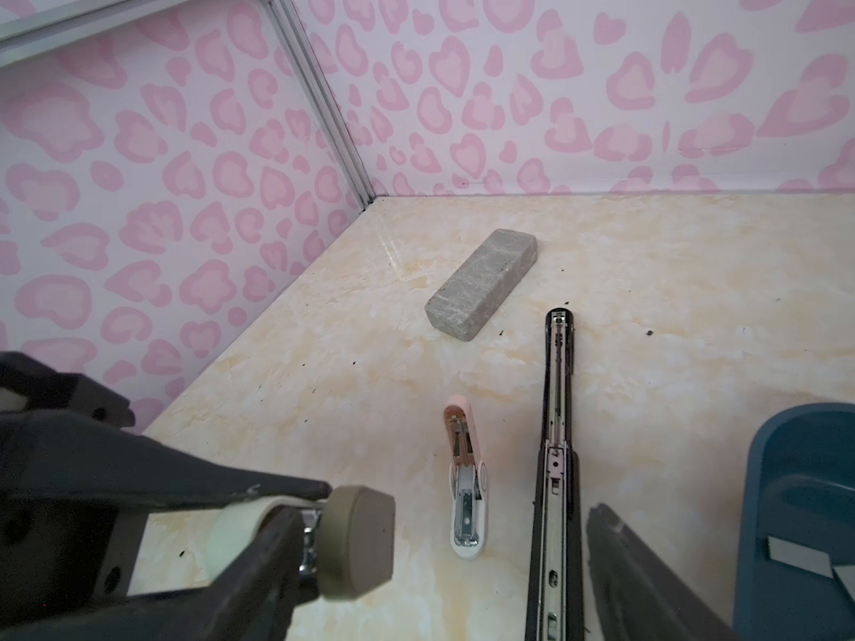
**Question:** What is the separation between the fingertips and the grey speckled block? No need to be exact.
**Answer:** 337 millimetres

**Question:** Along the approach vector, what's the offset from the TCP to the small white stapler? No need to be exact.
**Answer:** 152 millimetres

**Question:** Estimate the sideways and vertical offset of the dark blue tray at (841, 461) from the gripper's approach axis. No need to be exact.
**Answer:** 248 millimetres to the right, 83 millimetres down

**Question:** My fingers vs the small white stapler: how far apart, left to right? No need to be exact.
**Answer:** 24 millimetres to the right

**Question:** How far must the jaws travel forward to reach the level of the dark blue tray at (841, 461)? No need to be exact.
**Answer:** 96 millimetres

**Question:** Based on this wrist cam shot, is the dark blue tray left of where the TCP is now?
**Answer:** no

